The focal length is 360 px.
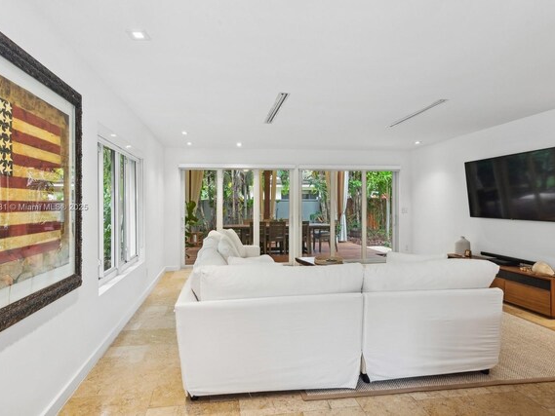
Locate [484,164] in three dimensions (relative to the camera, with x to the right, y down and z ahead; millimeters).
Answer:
(2968, -630, 5119)

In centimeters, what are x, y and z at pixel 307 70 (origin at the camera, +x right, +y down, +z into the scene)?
(25, -114, 295)

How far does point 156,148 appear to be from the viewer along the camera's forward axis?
230 inches

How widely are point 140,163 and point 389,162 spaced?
4916mm

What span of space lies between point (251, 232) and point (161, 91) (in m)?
4.16

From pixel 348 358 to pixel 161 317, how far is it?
7.92 ft

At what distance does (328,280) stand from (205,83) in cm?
207

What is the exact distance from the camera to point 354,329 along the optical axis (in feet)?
7.93

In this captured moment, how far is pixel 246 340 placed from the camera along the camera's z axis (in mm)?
2301

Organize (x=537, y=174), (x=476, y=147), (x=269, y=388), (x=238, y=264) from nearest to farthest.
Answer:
1. (x=269, y=388)
2. (x=238, y=264)
3. (x=537, y=174)
4. (x=476, y=147)

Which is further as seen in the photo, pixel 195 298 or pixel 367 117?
pixel 367 117

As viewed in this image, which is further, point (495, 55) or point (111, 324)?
point (111, 324)

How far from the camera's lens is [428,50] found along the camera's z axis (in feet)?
8.48

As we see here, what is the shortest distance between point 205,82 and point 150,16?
1103 mm

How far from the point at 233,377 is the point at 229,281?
2.07 feet

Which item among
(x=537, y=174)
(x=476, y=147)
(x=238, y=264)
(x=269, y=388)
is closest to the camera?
(x=269, y=388)

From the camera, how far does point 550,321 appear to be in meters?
3.90

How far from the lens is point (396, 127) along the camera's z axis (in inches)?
202

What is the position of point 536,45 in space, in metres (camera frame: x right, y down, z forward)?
(1.83, -1.15, 2.52)

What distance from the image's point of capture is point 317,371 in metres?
2.39

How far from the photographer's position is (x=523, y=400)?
234cm

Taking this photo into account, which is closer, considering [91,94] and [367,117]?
[91,94]

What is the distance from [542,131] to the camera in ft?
14.5
